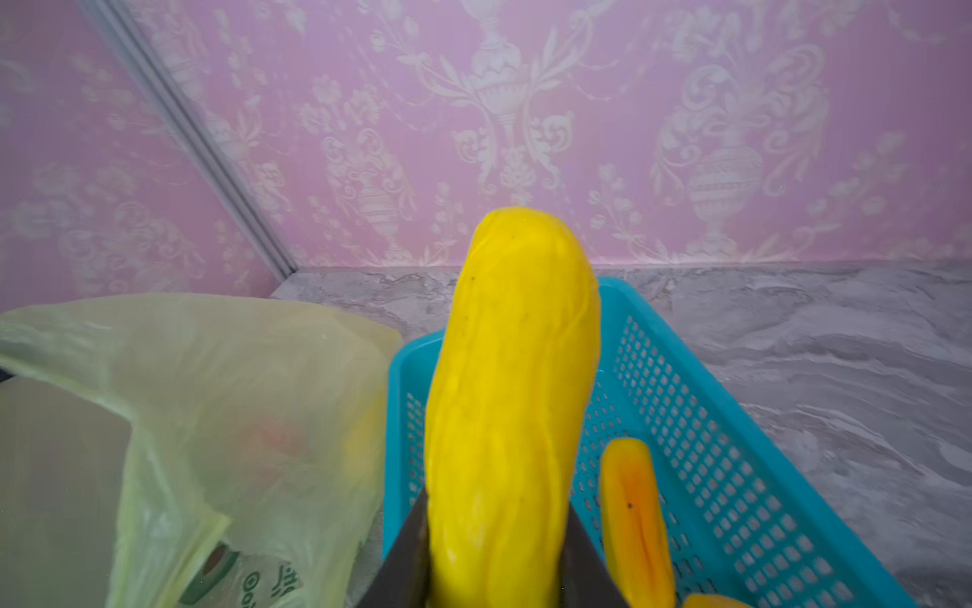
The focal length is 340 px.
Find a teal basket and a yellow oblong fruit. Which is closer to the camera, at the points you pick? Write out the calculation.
Teal basket: pixel (761, 543), depth ≈ 22.5 cm
Yellow oblong fruit: pixel (633, 522), depth ≈ 25.4 cm
Depths: 22.5 < 25.4
Answer: teal basket
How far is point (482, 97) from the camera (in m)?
0.468
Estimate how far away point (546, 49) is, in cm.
41.3
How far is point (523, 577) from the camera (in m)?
0.061
